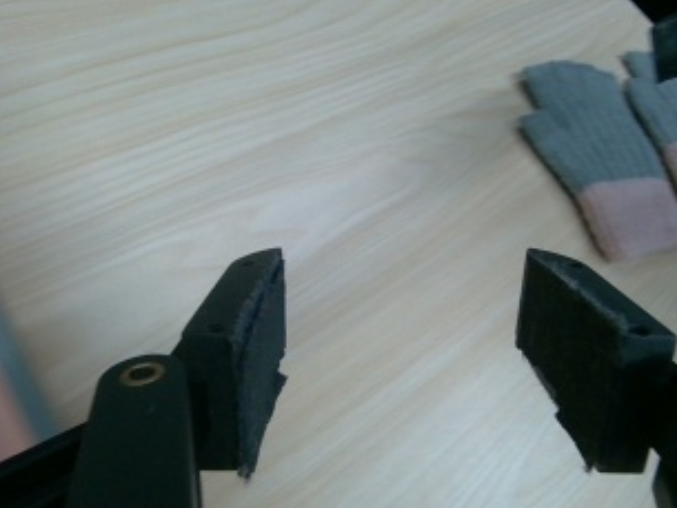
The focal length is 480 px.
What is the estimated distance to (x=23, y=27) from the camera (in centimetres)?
25.8

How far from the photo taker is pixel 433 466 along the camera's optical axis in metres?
0.222

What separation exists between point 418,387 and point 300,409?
59mm

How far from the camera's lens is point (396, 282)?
255 mm

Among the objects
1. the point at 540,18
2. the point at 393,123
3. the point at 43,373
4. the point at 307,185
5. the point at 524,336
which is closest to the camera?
the point at 524,336

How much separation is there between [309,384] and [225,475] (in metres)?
0.051

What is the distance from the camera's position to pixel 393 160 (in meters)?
0.287

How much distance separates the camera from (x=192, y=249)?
9.22 inches

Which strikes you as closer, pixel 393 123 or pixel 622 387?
pixel 622 387

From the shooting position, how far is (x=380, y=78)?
1.016 ft

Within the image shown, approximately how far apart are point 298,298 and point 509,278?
0.407ft

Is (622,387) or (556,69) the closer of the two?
(622,387)

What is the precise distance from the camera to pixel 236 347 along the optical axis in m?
0.073

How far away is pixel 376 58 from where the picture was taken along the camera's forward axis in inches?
12.44

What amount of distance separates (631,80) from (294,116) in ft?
0.916

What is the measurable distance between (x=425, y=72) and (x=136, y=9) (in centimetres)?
18.0

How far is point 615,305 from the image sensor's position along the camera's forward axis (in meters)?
0.073

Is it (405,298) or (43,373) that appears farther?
(405,298)

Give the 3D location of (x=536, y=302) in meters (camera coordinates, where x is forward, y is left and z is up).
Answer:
(0.092, -0.039, -0.010)

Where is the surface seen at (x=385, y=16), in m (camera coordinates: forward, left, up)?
(0.335, -0.033, 0.166)

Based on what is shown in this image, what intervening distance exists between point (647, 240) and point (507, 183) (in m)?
0.093

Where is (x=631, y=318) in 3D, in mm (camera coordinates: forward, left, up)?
(70, -44, -10)

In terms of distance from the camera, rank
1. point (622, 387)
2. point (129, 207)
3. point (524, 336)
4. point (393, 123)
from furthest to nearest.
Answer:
point (393, 123)
point (129, 207)
point (524, 336)
point (622, 387)
